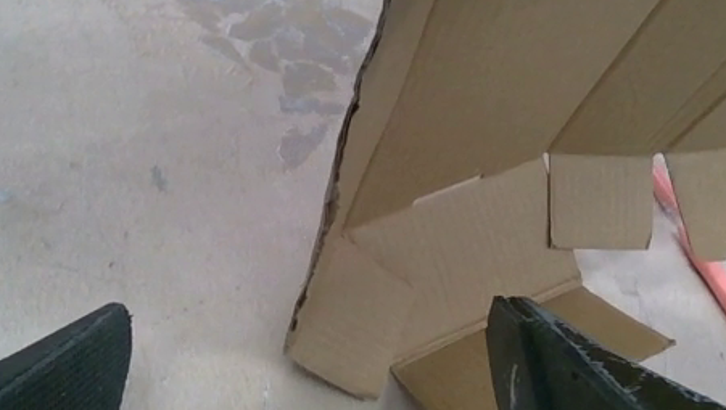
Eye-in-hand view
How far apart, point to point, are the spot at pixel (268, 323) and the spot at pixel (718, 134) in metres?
0.182 metres
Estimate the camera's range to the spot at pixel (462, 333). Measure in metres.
0.256 metres
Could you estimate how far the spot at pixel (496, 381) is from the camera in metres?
0.153 metres
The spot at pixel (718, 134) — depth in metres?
0.262 metres
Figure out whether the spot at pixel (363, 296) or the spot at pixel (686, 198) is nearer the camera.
the spot at pixel (363, 296)
